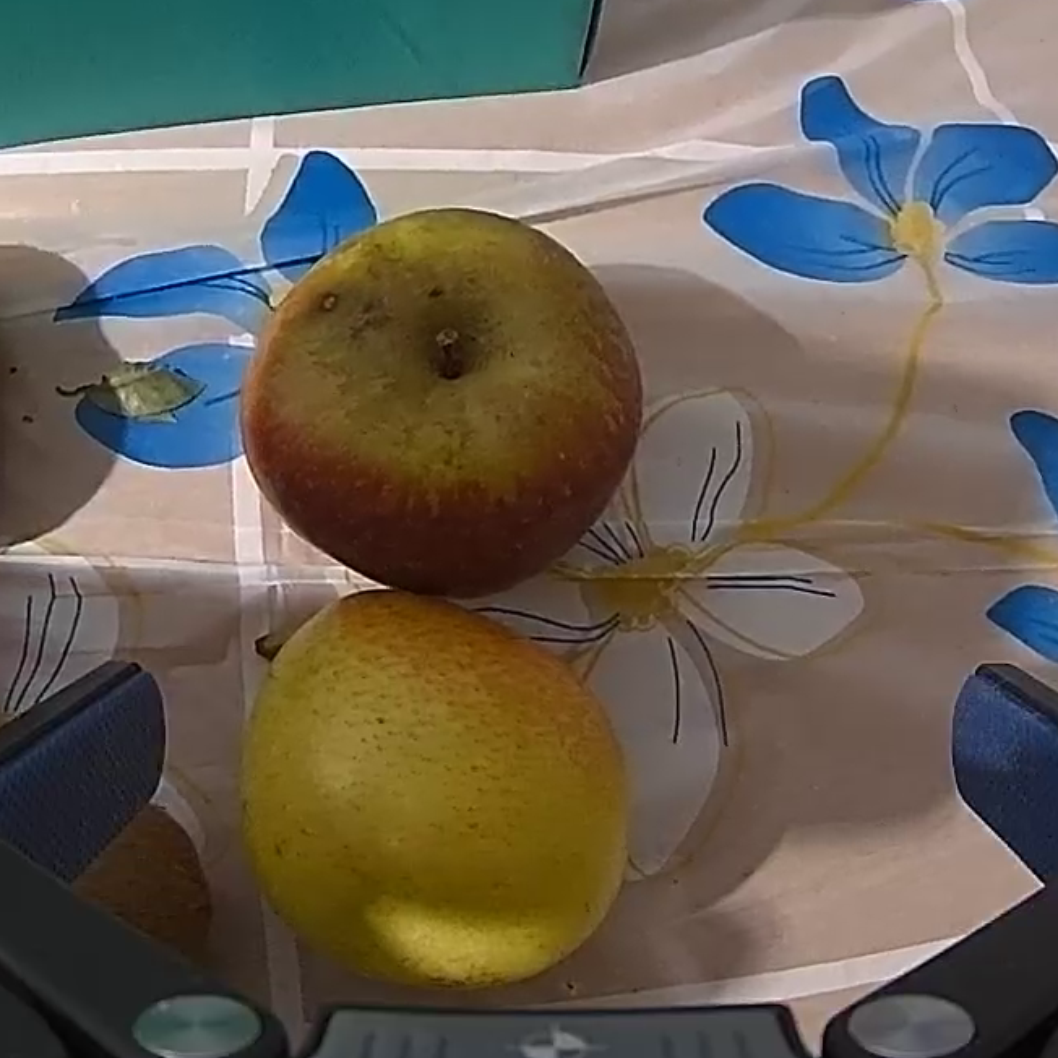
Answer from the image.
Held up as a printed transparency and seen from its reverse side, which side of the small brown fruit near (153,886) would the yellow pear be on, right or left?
left

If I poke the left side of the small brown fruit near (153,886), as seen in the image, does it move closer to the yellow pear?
yes

